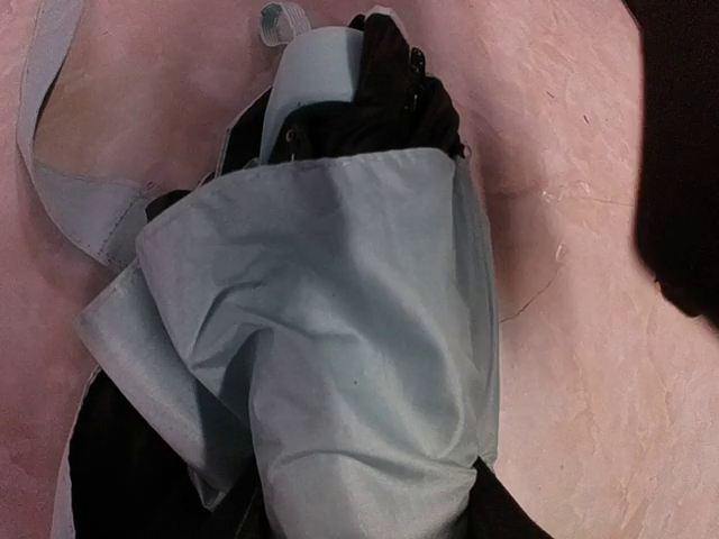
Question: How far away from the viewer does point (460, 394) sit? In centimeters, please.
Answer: About 6.5 centimeters.

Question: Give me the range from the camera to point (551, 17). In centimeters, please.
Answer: Approximately 19.1 centimeters.

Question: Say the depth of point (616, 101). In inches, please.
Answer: 7.3 inches or so.

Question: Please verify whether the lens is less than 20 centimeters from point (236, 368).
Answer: yes

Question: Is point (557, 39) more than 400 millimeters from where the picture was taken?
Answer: no

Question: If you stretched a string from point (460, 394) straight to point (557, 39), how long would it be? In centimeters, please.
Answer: I get 22.1 centimeters.

